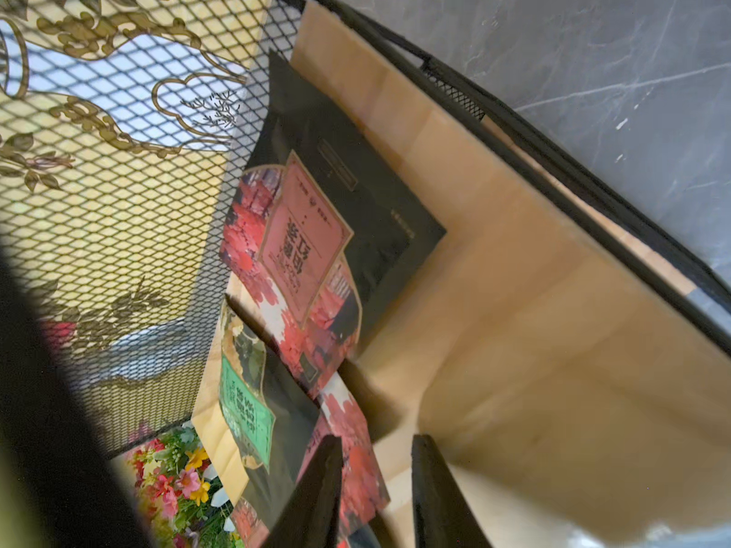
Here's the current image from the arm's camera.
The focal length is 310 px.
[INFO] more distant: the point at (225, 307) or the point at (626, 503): The point at (225, 307)
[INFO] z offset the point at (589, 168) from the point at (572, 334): 0.123 m
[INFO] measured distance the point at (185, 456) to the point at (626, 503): 0.508 m
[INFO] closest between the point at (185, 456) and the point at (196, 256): The point at (185, 456)
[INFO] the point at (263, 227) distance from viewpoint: 0.125 m
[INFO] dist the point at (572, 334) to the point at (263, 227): 0.108 m
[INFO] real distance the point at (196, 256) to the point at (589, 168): 0.624 m
